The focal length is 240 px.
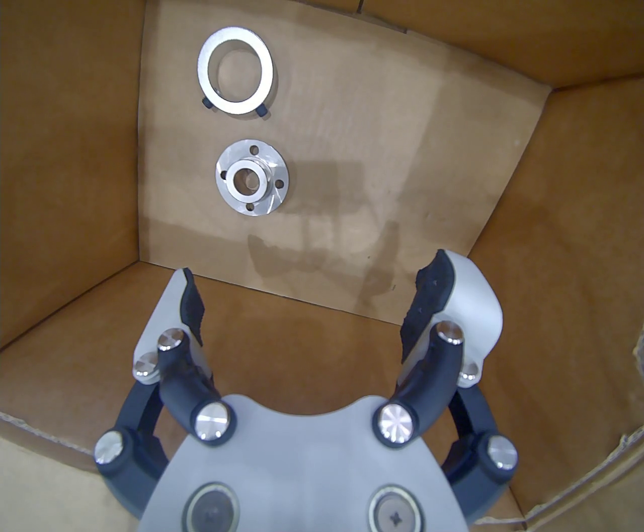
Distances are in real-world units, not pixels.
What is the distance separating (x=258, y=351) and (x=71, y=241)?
141mm

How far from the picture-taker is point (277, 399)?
137mm

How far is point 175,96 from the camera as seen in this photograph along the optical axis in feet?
0.546

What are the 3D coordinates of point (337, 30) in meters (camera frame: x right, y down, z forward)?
(0.017, -0.145, 0.146)

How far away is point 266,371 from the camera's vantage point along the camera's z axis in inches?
5.99

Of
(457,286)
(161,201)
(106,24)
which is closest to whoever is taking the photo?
(457,286)

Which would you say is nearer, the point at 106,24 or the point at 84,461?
the point at 84,461

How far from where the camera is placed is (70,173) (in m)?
0.134

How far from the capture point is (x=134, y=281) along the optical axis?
0.639 feet

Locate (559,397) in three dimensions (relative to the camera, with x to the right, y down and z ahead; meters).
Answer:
(0.124, 0.071, 0.105)

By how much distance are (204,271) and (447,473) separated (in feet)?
0.714

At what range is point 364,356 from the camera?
187 mm

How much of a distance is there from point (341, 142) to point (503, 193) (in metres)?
0.135

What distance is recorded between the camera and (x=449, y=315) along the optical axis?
0.078 m

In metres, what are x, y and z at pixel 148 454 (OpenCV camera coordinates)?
(-0.047, 0.057, 0.064)

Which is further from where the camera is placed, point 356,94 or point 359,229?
point 359,229

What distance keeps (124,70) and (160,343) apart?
18.5 cm

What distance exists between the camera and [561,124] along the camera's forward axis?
140 millimetres

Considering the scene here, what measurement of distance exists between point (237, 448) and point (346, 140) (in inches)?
7.07

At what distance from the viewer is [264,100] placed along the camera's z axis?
0.153 metres

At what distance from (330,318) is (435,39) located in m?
0.221

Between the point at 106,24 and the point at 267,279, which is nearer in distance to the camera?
the point at 106,24

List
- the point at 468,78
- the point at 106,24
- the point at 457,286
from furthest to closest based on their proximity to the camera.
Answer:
the point at 468,78 → the point at 106,24 → the point at 457,286
